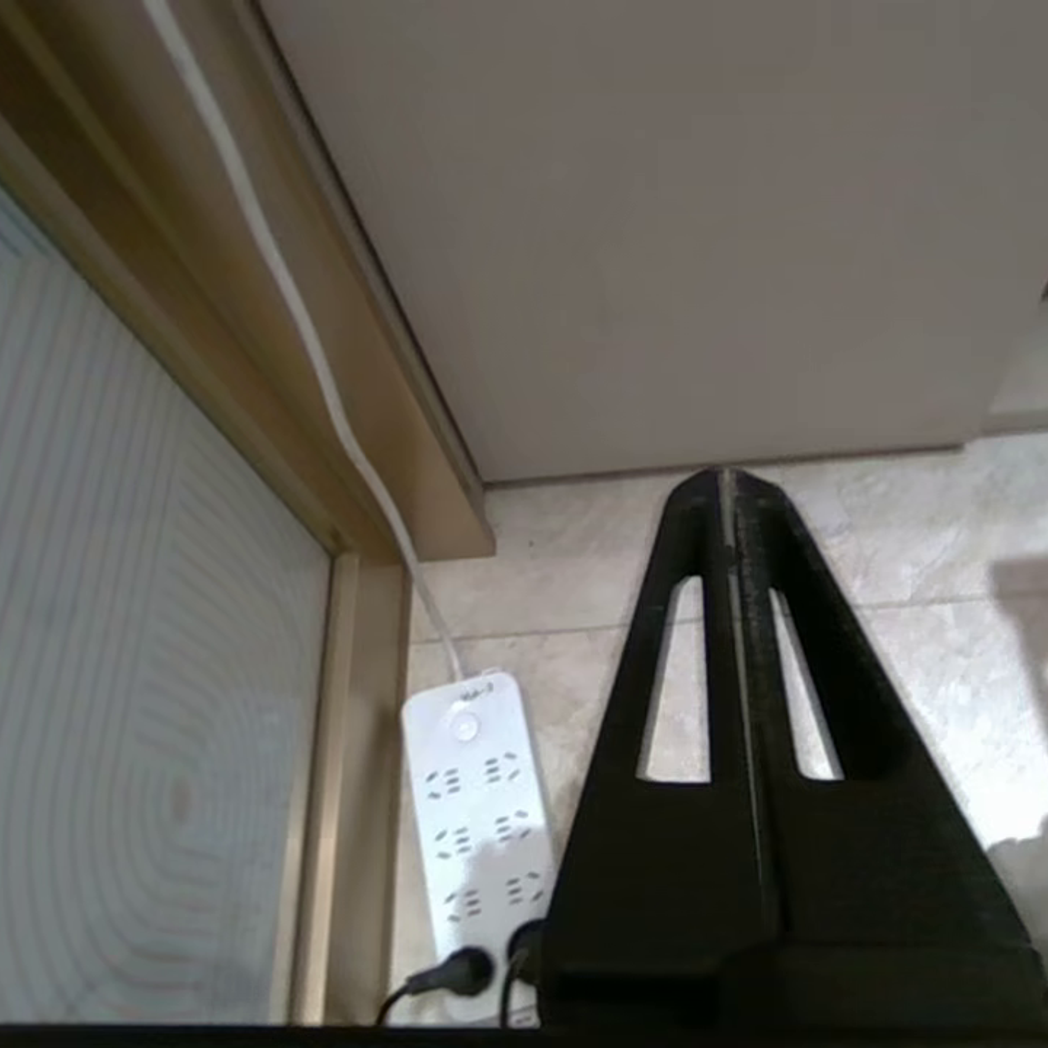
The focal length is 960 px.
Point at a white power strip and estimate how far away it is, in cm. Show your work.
Position in the image: (486, 849)
Opposite edges: (461, 682), (504, 973)
Apparent span = √((504 - 461)² + (973 - 682)²) = 294 px
True span ≈ 18.9 cm
Depth = focal length × true span / apparent span = 960 × 18.9 / 294 = 61.7 cm
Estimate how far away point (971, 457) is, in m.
0.747
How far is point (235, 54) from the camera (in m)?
0.362
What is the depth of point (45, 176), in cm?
34.6
